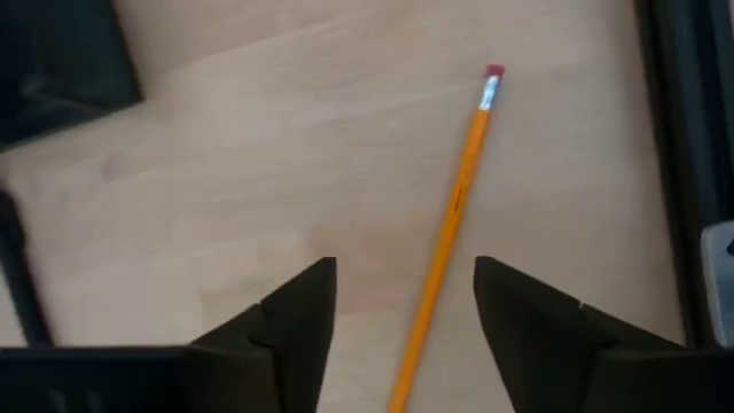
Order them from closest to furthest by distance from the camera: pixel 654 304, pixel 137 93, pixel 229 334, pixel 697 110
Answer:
1. pixel 229 334
2. pixel 697 110
3. pixel 654 304
4. pixel 137 93

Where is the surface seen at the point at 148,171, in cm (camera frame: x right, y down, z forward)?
(-11.9, -2.0, 19.9)

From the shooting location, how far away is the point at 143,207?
202 mm

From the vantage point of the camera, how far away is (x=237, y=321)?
6.7 centimetres

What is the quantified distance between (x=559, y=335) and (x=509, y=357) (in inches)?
0.86

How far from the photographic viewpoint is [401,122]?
0.176 meters

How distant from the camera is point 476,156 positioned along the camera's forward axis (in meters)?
0.171

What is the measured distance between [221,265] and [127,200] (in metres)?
0.065

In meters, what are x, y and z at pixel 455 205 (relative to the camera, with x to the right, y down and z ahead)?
(0.041, -0.001, 0.176)

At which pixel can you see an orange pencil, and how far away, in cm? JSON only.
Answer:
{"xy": [455, 207], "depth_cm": 17.6}

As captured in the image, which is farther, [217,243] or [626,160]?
[217,243]

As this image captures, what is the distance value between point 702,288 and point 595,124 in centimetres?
8.0

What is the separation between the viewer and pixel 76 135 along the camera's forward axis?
0.204 m

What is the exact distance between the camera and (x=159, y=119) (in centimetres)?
19.5

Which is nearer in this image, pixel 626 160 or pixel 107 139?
pixel 626 160

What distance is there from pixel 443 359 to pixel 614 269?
0.091 m

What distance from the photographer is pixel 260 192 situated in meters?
0.191

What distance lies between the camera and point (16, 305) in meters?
0.215
